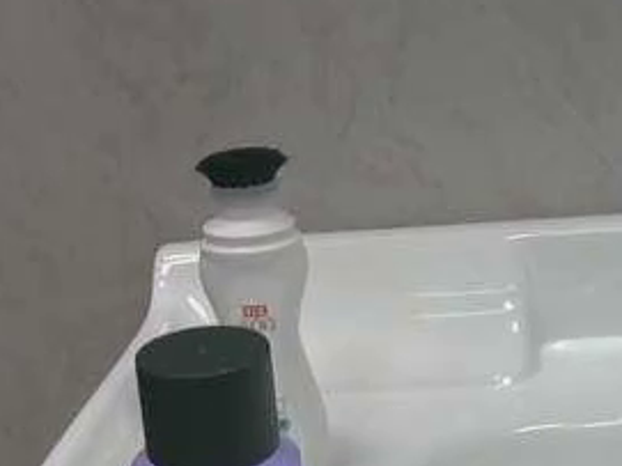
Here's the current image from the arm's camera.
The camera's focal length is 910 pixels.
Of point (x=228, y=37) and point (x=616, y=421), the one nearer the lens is point (x=616, y=421).
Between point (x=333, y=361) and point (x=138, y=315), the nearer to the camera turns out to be point (x=333, y=361).
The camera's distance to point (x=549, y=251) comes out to 52 cm.
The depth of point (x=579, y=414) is 44 cm.
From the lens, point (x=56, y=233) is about 56 cm away.
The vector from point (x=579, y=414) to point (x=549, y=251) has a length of 11 cm.
